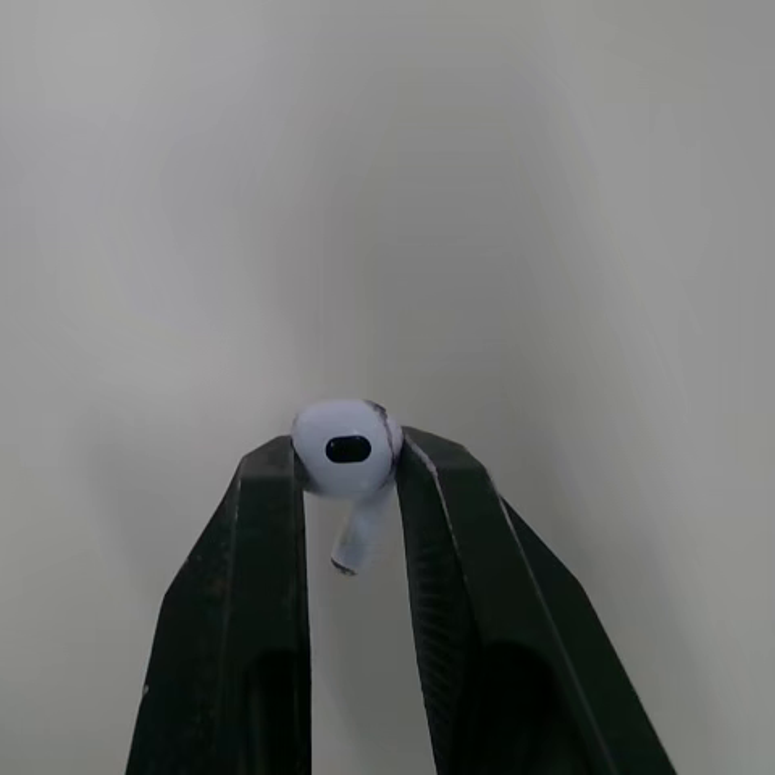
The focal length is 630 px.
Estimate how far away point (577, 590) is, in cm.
6.6
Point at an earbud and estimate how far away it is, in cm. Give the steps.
Pixel: (346, 439)
Endpoints: (337, 401), (375, 541)
Apparent size = √((375 - 337)² + (541 - 401)²) = 145 px
True size ≈ 2.3 cm
Depth = focal length × true size / apparent size = 630 × 2.3 / 145 = 10.0 cm
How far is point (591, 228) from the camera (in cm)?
10.8
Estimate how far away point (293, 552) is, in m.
0.07
